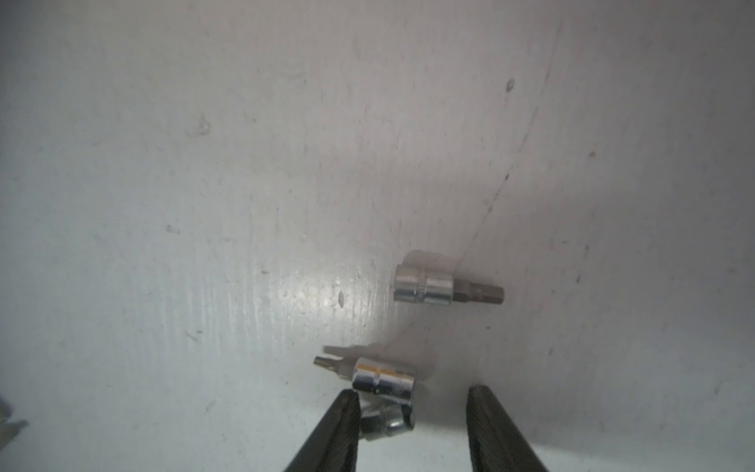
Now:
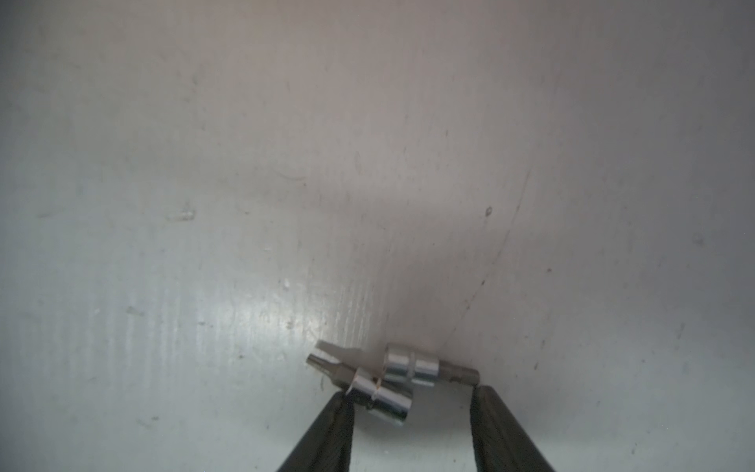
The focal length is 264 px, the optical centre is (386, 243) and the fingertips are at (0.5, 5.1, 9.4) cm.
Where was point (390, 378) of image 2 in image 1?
[399, 302]
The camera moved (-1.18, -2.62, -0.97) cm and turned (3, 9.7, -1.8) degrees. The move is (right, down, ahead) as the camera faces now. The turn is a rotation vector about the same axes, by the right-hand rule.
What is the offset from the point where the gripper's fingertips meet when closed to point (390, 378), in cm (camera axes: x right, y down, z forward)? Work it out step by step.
Match in image 1: (399, 302)
Lens distortion: small, but non-square pixels can throw off triangulation
Depth by eye ≈ 9.3 cm
Right of the camera ≈ 0.1 cm
Down from the camera ≈ 4.4 cm
Offset = (right, down, depth) - fingertips = (0.1, 4.4, 9.3) - (0.5, 5.1, 9.4) = (-0.4, -0.7, -0.1) cm
Would the fingertips close on that exact spot? yes
